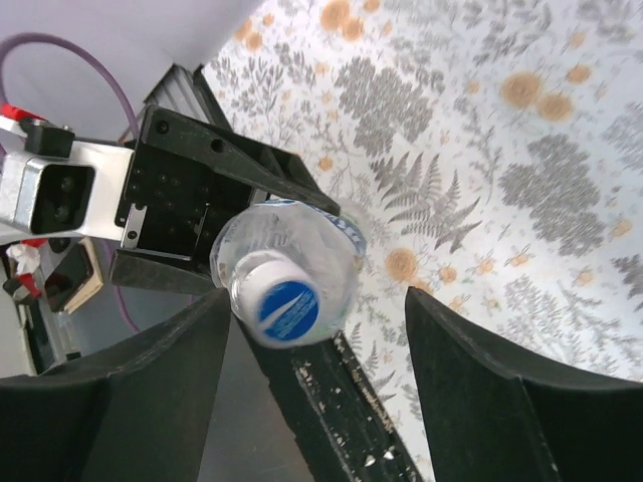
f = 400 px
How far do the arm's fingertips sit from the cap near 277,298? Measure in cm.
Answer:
1.6 centimeters
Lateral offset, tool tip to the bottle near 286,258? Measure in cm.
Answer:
1.3 centimeters left
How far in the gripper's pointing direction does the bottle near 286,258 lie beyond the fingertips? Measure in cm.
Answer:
2.1 centimeters
